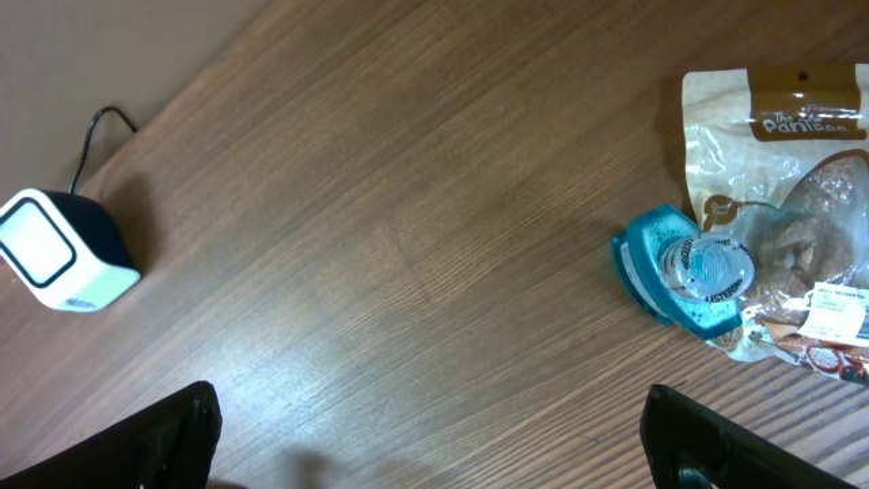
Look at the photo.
- If the right side of the image is trimmed away right up to the gripper, is the bottle @ (x=683, y=266) removed?
- Yes.
- With only the camera's flash lighting them and equally reflective surfaces, which should I tell someone will look brighter, the bottle @ (x=683, y=266) or the packet @ (x=777, y=144)?
- The bottle.
- Suppose a laser rangefinder on the camera measures both. Which reflection returns later, the packet @ (x=777, y=144) or the bottle @ (x=683, y=266)?
- The packet.
- If the gripper was sweeping rightward in the camera view to line up with the bottle @ (x=683, y=266) and stopped now, which describes its error, stopped short or overshot?
- Stopped short.
